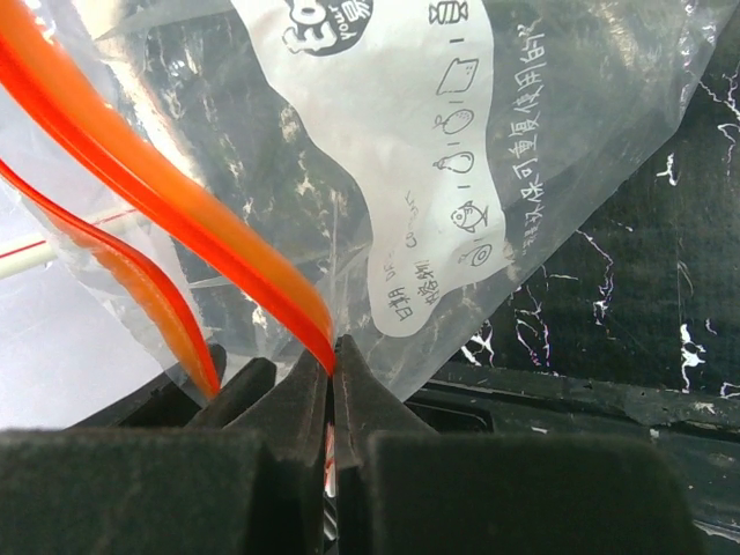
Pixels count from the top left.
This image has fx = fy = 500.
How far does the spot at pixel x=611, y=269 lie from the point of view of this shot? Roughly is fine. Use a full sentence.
From the viewpoint of this photo, the spot at pixel x=611, y=269 is 0.30 metres away.
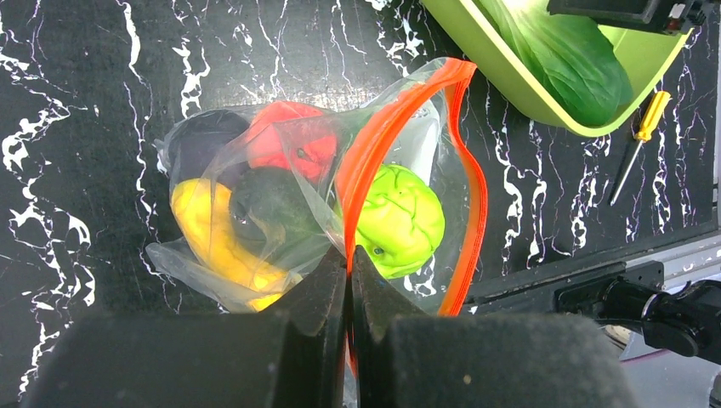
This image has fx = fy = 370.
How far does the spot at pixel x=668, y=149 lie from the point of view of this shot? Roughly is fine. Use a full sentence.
From the viewpoint of this photo, the spot at pixel x=668, y=149 is 0.52 metres away.
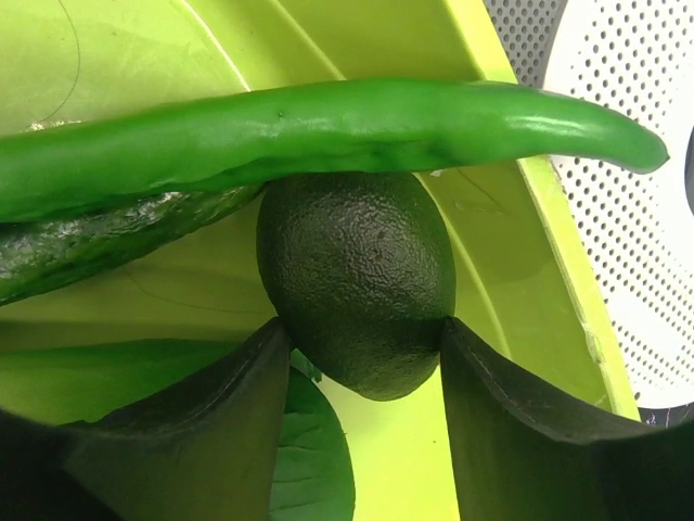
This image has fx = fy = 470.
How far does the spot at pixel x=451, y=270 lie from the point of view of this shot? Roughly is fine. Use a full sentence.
From the viewpoint of this photo, the spot at pixel x=451, y=270 is 0.13 metres away.
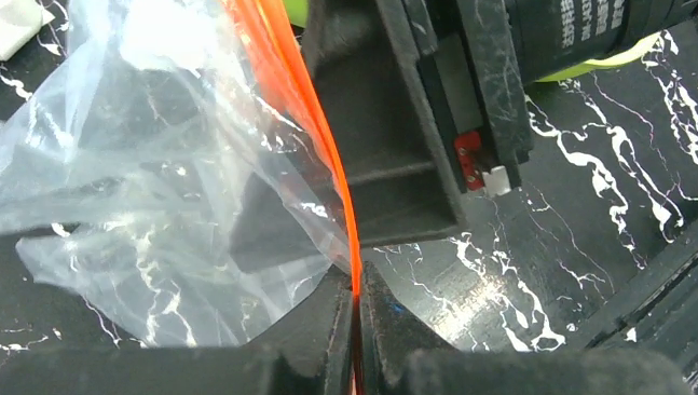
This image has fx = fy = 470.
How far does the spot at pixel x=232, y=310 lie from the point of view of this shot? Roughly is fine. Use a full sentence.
From the viewpoint of this photo, the spot at pixel x=232, y=310 is 0.33 metres away.
